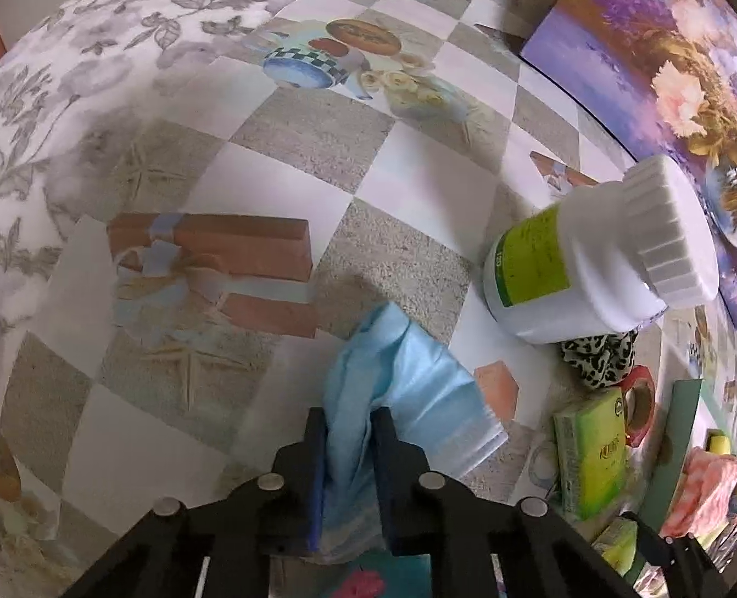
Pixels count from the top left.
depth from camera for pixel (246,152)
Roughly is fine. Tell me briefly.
140mm from the camera.
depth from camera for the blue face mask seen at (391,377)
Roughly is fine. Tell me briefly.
106mm from the camera.
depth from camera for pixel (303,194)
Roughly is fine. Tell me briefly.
142mm from the camera.
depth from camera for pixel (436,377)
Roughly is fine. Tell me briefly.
110mm from the camera.
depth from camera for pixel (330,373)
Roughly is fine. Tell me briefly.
112mm from the camera.
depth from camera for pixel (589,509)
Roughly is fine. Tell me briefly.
123mm from the camera.
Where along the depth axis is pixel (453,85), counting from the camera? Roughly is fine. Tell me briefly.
Its depth is about 189mm.
